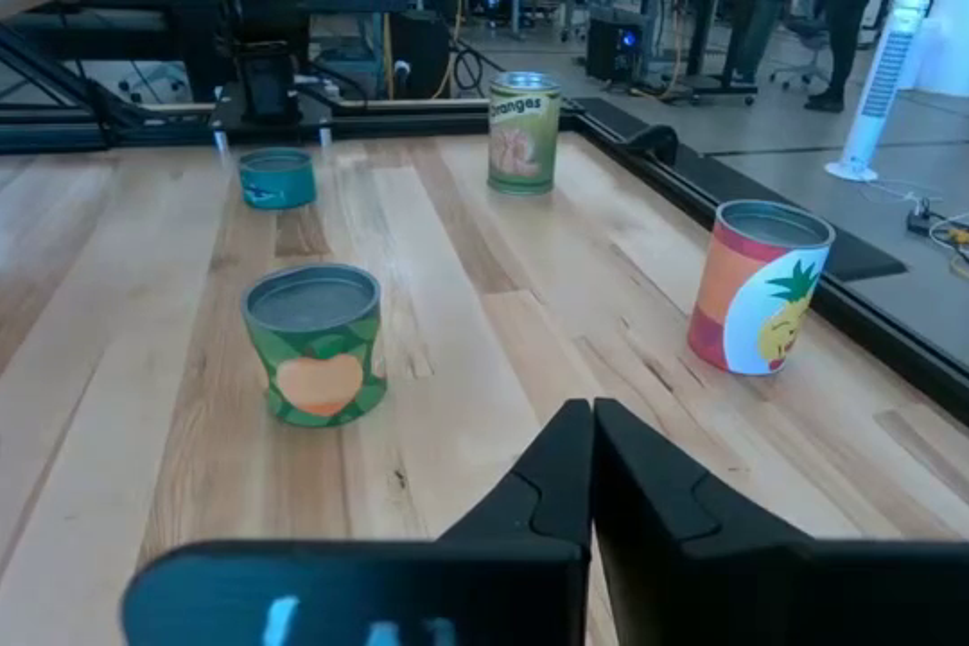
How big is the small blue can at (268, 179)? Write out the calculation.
True span ≈ 5.9 cm
Edges: (241, 179), (313, 179)
Span in pixels = 313 - 241 = 72 px
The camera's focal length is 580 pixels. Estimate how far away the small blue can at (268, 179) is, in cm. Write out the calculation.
Depth = focal length × true span / span in pixels = 580 × 5.9 / 72 = 47.5 cm
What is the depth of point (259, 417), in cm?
29.4
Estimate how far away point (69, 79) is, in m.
0.58
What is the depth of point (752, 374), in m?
0.35
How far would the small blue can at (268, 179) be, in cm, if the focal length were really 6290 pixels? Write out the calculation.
Depth = focal length × true span / span in pixels = 6290 × 5.9 / 72 = 515.4 cm
